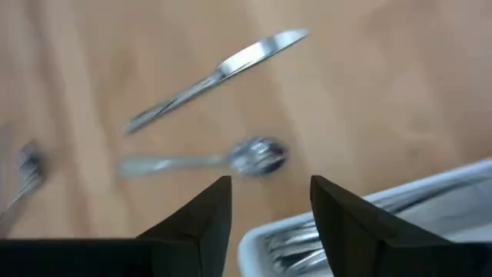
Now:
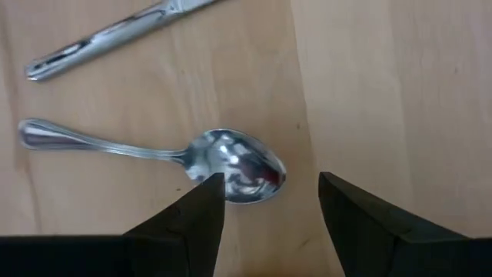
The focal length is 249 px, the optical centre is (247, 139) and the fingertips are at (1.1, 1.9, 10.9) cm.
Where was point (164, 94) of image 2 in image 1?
[211, 127]
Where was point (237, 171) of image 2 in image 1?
[262, 157]
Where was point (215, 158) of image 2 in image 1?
[248, 152]
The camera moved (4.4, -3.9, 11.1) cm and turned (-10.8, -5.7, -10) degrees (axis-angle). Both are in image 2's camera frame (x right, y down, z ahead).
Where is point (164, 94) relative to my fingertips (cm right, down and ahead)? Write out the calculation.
Match in image 1: (211, 127)
Lens distortion: small
Without the rotation = (211, 127) rotated by (10.8, 5.7, 10) degrees = (242, 75)
Parallax in x = 242 - 164 = 78 px
Pixels from centre = 242 - 247 = -5 px
Depth = (focal length * move right - pixels from centre * move ahead) / parallax = (249 * 4.4 - (-5) * 11.1) / 78 = (1095.6 - (-55.5)) / 78 = 1151.1 / 78 = 14.8 cm
Right of the camera = (x - centre x) * depth / focal length = (164 - 247) * 14.8 / 249 = -4.9 cm
Down from the camera = (y - centre y) * depth / focal length = (94 - 139) * 14.8 / 249 = -2.7 cm
From the fingertips = (right, down, depth) - fingertips = (-4.9, -2.7, 14.8) - (1.1, 1.9, 10.9) = (-6.0, -4.6, 3.9) cm
Between the fingers? no
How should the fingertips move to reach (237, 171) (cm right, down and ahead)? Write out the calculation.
Match in image 1: (262, 157)
Lens distortion: small
Without the rotation = (262, 157) rotated by (10.8, 5.7, 10) degrees = (288, 115)
Parallax in y = 115 - 171 = -56 px
Pixels from centre = 115 - 139 = -24 px
Depth = (focal length * move down - pixels from centre * move ahead) / parallax = (249 * (-3.9) - (-24) * 11.1) / (-56) = (-971.1 - (-266.4)) / (-56) = -704.7 / (-56) = 12.6 cm
Right of the camera = (x - centre x) * depth / focal length = (237 - 247) * 12.6 / 249 = -0.5 cm
Down from the camera = (y - centre y) * depth / focal length = (171 - 139) * 12.6 / 249 = 1.6 cm
From the fingertips = (right, down, depth) - fingertips = (-0.5, 1.6, 12.6) - (1.1, 1.9, 10.9) = (-1.6, -0.3, 1.7) cm
Between the fingers? no
